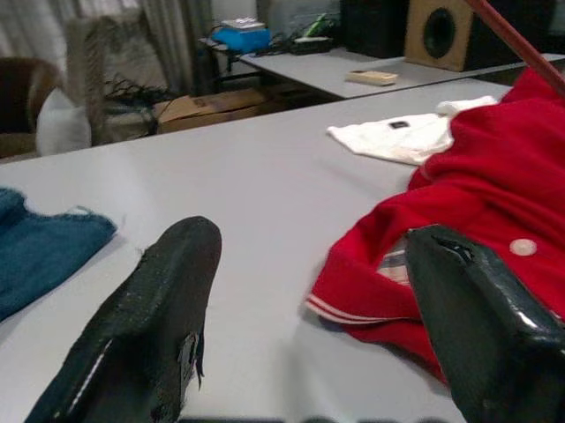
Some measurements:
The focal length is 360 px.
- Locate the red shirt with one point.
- <476, 194>
